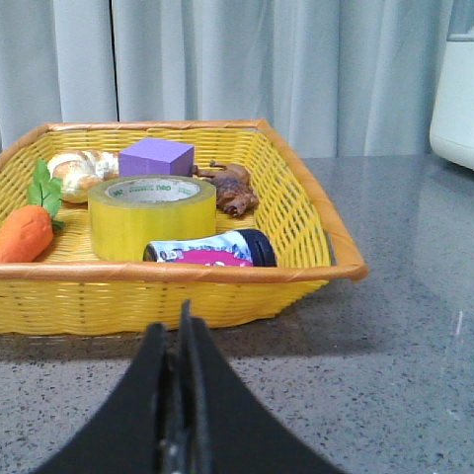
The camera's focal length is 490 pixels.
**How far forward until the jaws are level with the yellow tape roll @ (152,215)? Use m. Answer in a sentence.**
Measured along the approach axis, the fingertips are short of the yellow tape roll @ (152,215) by 0.252 m.

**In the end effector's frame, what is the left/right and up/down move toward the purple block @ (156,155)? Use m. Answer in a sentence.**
To center the purple block @ (156,155) on the tool axis, the gripper moves 0.017 m to the left and 0.034 m down.

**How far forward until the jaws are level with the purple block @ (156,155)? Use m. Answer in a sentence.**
Measured along the approach axis, the fingertips are short of the purple block @ (156,155) by 0.384 m.

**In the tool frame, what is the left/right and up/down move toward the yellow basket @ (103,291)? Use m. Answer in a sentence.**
The alignment correction needed for the yellow basket @ (103,291) in the gripper frame is 0.039 m to the left and 0.056 m down.

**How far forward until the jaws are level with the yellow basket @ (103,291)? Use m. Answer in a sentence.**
Measured along the approach axis, the fingertips are short of the yellow basket @ (103,291) by 0.138 m.

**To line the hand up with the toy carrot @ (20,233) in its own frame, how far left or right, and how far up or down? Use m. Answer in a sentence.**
To line the gripper up with the toy carrot @ (20,233) in its own frame, it should move 0.122 m to the left and 0.071 m down.

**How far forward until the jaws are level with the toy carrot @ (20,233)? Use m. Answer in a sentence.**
Measured along the approach axis, the fingertips are short of the toy carrot @ (20,233) by 0.261 m.

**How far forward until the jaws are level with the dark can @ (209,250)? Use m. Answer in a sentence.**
Measured along the approach axis, the fingertips are short of the dark can @ (209,250) by 0.183 m.

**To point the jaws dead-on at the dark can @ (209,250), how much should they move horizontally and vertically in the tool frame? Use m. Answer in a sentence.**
Aligning the claw with the dark can @ (209,250) in the gripper frame takes 0.022 m to the right and 0.051 m down.

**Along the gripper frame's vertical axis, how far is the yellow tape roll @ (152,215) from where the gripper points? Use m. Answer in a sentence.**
The up/down move of the end effector in its own frame that lines it up with the yellow tape roll @ (152,215) is 0.052 m down.

